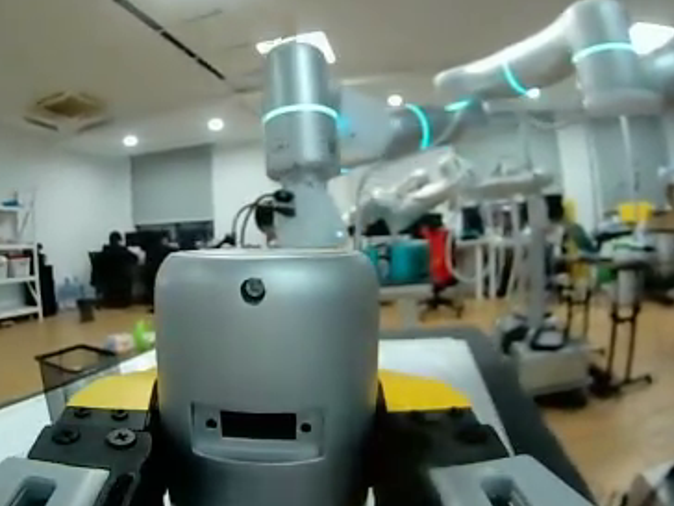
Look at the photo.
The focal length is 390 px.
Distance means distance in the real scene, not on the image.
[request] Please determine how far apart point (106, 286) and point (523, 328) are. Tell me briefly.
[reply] Estimated: 5.35 meters.
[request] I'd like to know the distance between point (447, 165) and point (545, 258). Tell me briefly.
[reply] Just about 1.00 meters.
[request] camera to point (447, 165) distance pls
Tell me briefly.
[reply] It's 1.60 meters away.
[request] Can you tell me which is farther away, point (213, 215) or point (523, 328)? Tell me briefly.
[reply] It would be point (213, 215).
